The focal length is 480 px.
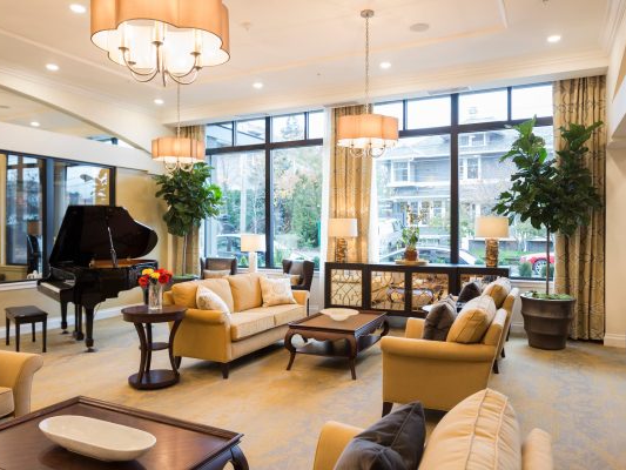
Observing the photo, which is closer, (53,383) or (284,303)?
(53,383)

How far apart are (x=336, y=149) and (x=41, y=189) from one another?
4.44 metres

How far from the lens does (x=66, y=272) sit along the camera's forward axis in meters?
5.77

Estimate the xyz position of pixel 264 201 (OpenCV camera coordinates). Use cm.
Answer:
(-85, -60, 854)

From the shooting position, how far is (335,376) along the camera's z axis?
4642 millimetres

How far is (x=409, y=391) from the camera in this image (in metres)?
3.47

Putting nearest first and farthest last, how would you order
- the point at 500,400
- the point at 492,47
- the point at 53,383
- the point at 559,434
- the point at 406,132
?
1. the point at 500,400
2. the point at 559,434
3. the point at 53,383
4. the point at 492,47
5. the point at 406,132

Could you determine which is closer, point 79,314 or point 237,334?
point 237,334

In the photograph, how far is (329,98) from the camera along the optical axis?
747cm

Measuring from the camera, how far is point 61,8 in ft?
16.0

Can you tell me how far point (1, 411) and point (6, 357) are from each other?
14.4 inches

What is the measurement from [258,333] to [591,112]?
16.1 ft

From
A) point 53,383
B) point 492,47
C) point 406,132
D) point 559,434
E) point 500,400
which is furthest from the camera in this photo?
point 406,132

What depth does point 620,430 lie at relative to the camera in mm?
3402

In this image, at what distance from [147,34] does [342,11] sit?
229 centimetres

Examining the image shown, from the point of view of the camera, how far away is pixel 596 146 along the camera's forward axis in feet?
19.4

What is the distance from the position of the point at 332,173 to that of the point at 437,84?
2062 millimetres

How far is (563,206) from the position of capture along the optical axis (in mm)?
5563

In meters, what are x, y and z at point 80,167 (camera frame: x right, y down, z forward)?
(-3.67, -1.07, 7.62)

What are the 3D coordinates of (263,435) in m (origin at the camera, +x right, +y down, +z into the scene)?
(-0.34, 1.39, 3.32)

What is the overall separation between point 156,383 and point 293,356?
1315 mm

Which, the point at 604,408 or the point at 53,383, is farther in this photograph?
the point at 53,383

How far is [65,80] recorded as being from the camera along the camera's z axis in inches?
277
